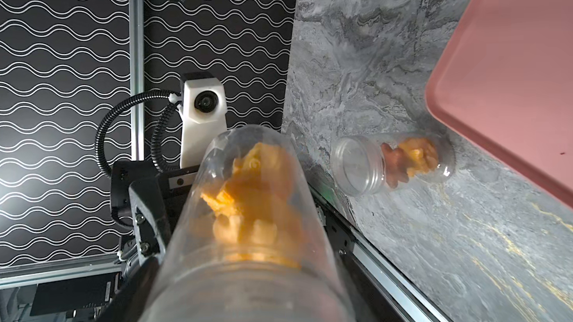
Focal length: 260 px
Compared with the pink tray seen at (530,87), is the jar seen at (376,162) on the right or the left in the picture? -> Left.
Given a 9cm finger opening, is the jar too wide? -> No.
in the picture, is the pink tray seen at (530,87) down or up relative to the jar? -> Up.
